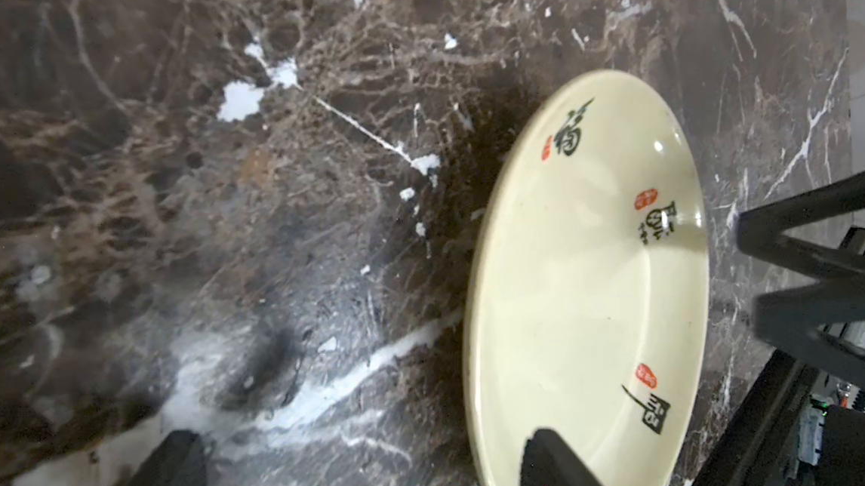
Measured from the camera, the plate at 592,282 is seven inches away.
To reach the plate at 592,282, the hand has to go right.
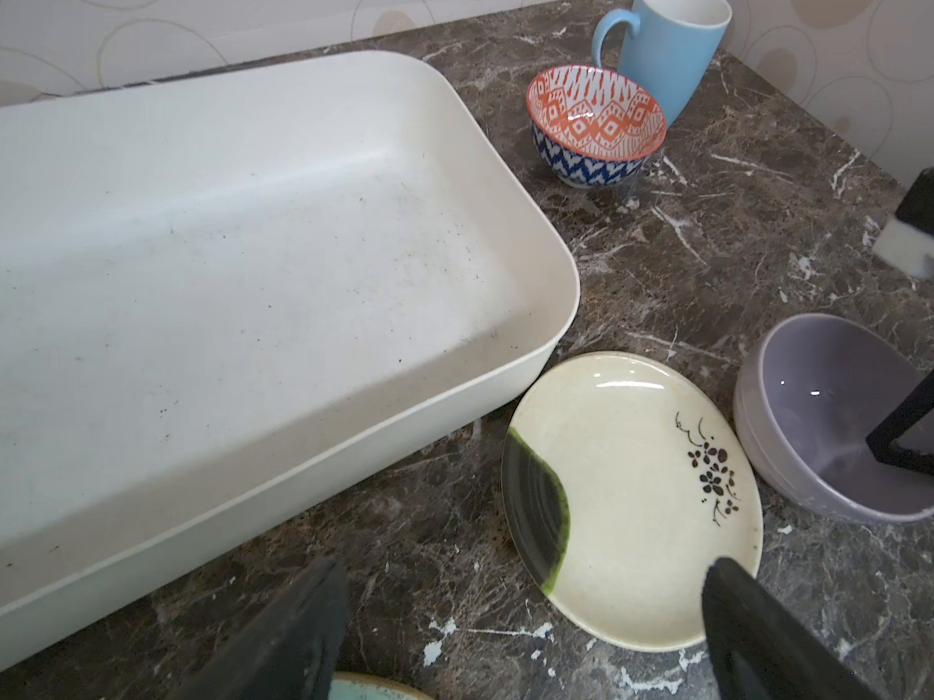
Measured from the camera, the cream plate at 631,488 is ten inches away.
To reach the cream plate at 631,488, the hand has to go right.
